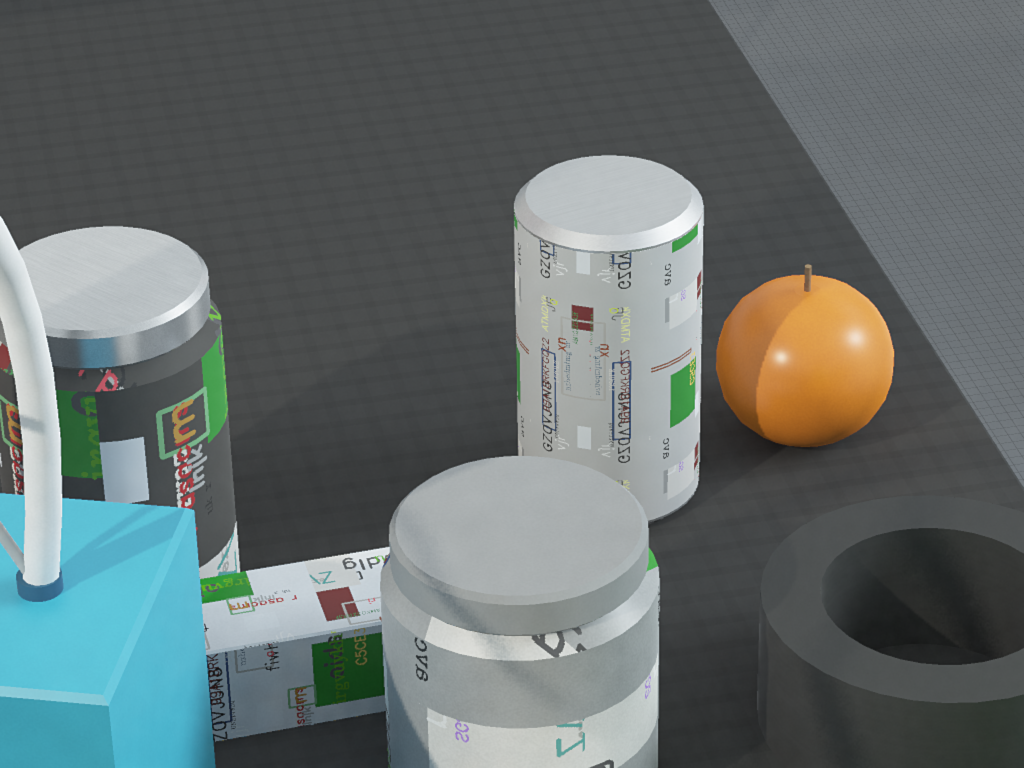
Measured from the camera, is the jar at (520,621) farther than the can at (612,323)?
nope
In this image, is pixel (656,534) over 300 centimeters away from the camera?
nope
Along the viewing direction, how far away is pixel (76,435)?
approximately 104.6 centimeters
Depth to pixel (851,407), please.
approximately 117.7 centimeters
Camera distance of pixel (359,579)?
approximately 107.4 centimeters
